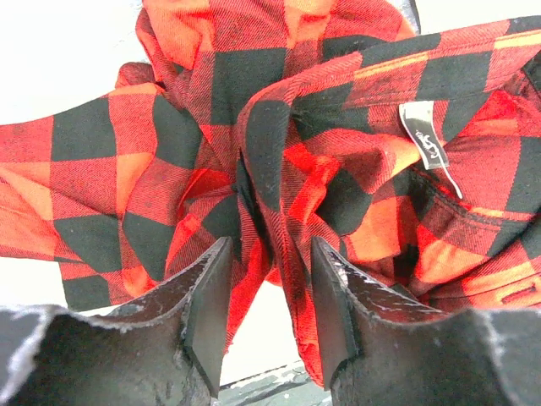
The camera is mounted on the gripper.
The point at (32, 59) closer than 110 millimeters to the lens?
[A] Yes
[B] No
B
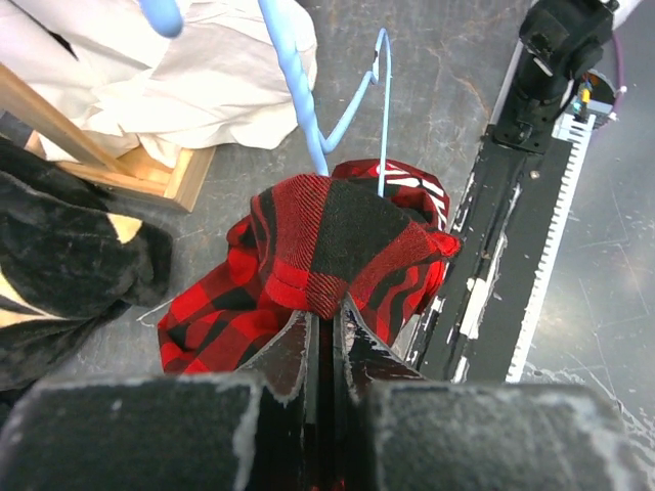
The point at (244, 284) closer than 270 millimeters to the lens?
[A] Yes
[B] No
B
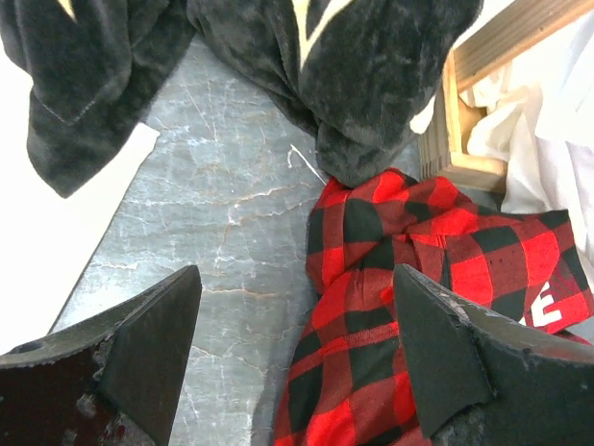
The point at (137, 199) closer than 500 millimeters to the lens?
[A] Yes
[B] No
A
